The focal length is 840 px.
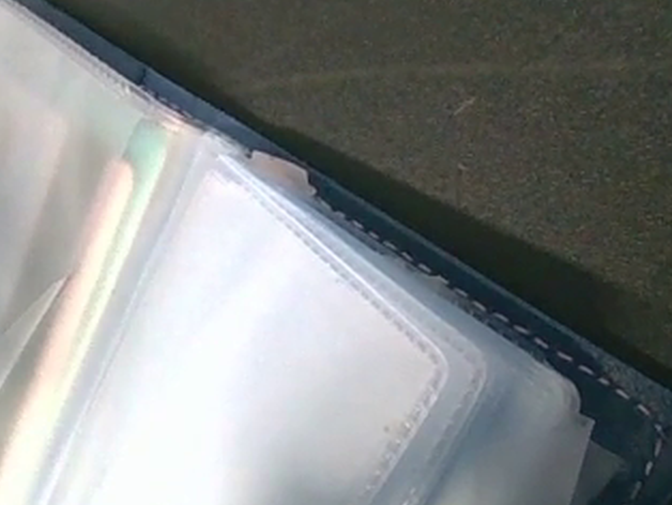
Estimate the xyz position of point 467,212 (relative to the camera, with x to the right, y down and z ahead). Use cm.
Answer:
(1.7, -0.5, 11.1)

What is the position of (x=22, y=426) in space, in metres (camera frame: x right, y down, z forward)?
(-0.056, 0.031, 0.146)

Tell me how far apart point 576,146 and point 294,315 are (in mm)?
40

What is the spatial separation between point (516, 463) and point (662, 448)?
18 mm

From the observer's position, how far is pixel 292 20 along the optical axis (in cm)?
13.1

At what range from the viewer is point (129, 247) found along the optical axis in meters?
0.13

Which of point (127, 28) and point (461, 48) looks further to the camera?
point (127, 28)

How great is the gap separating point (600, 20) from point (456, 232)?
1.23 inches

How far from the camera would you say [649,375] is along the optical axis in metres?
0.10

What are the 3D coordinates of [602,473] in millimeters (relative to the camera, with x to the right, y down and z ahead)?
(30, 25, 95)

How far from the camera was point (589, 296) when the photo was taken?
0.10 metres

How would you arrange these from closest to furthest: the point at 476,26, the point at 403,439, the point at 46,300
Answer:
1. the point at 403,439
2. the point at 476,26
3. the point at 46,300

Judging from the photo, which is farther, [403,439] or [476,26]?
[476,26]

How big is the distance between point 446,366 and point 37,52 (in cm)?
10.4

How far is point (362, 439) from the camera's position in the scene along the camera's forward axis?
0.09 meters

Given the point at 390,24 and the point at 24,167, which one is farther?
the point at 24,167

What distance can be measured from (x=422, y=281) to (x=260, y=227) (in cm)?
2.2

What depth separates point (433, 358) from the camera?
0.09m

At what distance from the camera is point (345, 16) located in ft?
0.41

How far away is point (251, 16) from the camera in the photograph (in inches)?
5.34

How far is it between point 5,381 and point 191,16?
0.240 ft

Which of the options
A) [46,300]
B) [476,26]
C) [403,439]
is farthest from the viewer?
[46,300]

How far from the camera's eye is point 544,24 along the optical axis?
107 millimetres
